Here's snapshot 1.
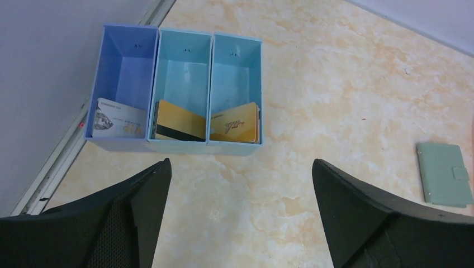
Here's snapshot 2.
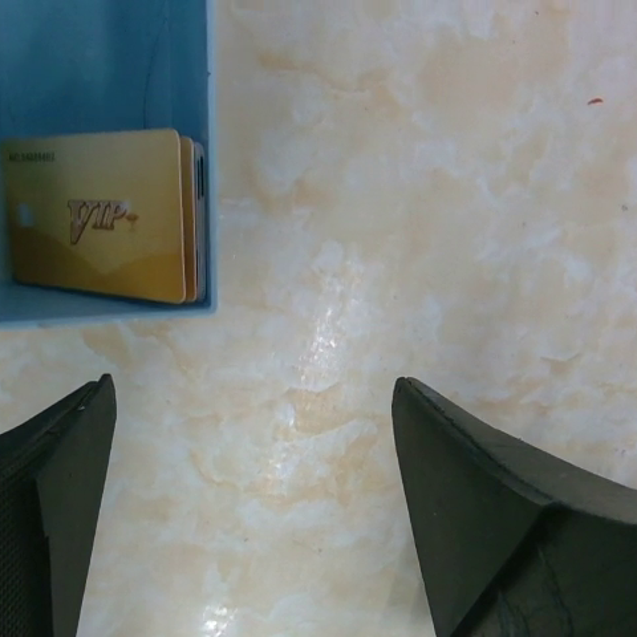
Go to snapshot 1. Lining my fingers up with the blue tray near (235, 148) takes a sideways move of 8mm left.
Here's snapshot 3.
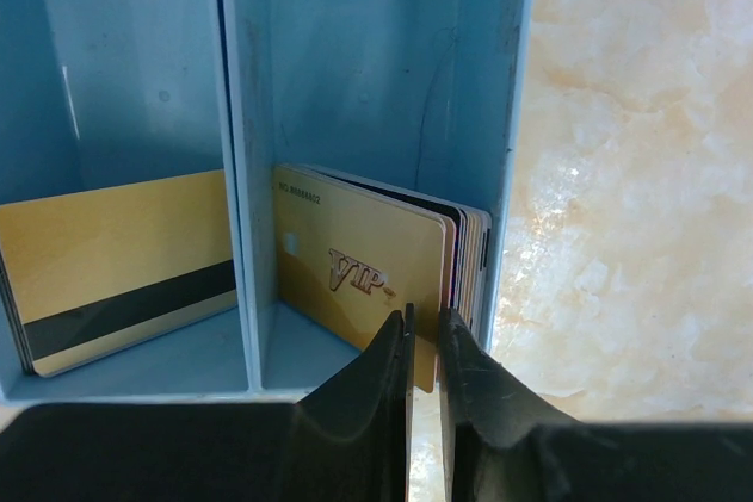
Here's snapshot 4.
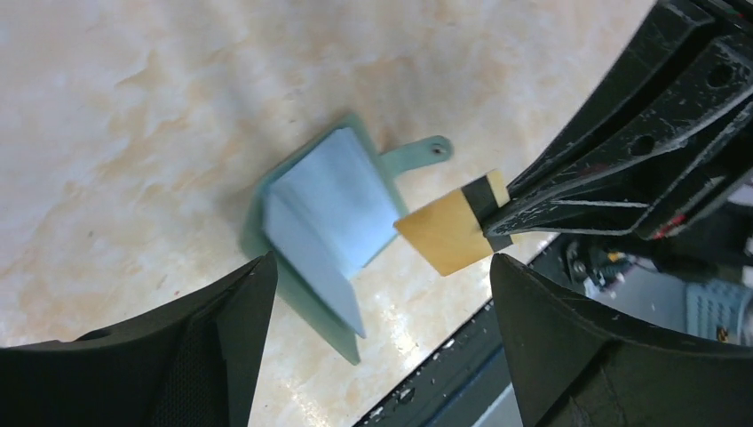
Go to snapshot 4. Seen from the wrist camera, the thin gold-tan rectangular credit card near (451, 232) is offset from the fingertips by 35mm right.
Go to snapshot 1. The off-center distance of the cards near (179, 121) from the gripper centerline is 87mm left.
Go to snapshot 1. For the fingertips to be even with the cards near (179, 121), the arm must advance 150mm.
